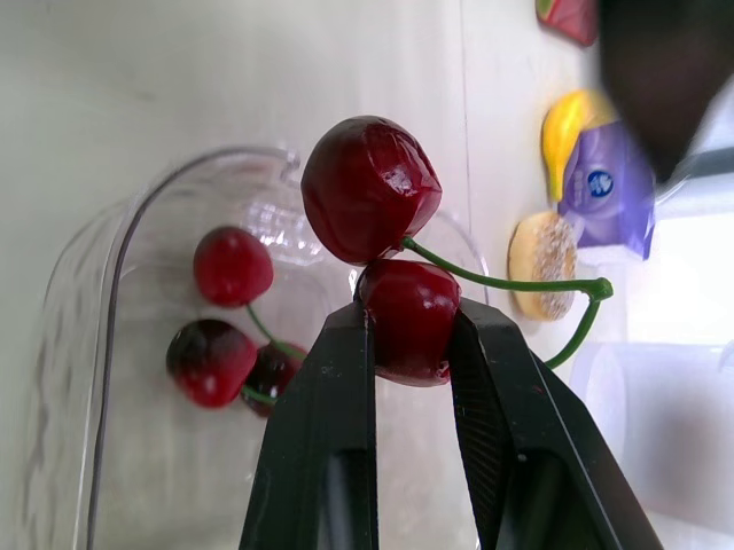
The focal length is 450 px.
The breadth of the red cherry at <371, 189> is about 3 centimeters.
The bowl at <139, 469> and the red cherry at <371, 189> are 14 centimeters apart.
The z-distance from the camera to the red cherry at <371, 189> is 9 centimeters.
